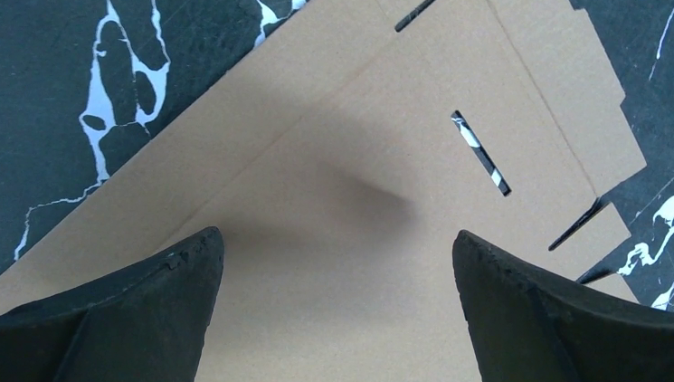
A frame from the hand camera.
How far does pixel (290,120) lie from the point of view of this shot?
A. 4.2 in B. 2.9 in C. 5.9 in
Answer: C
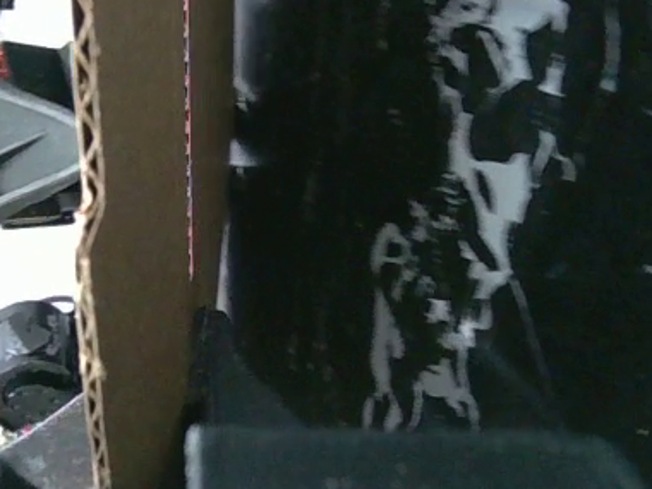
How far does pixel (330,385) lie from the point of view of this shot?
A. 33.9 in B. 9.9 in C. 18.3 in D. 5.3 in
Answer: B
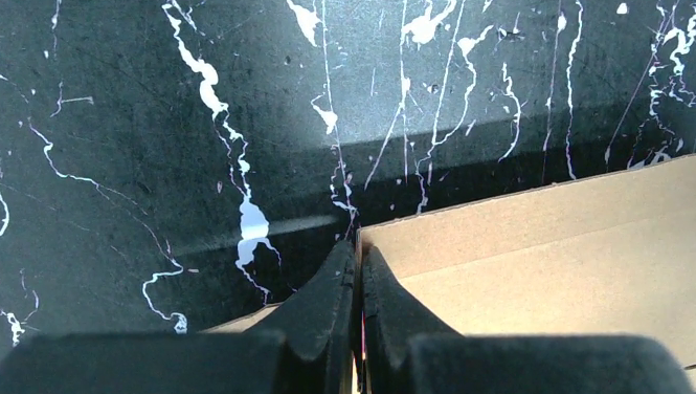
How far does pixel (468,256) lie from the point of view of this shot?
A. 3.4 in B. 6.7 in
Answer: B
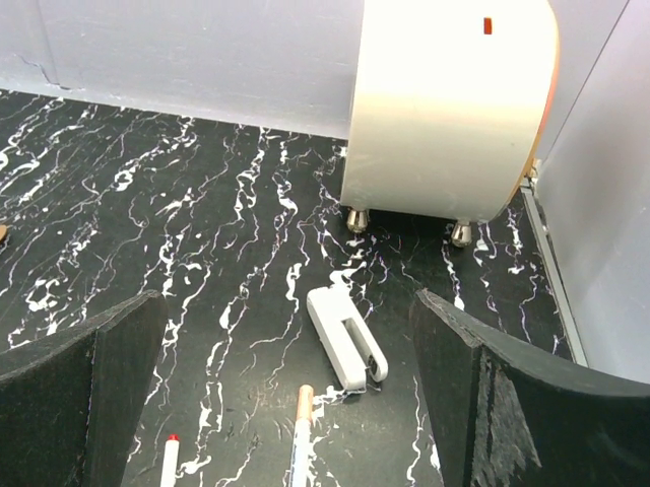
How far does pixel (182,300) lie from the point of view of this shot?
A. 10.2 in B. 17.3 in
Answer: B
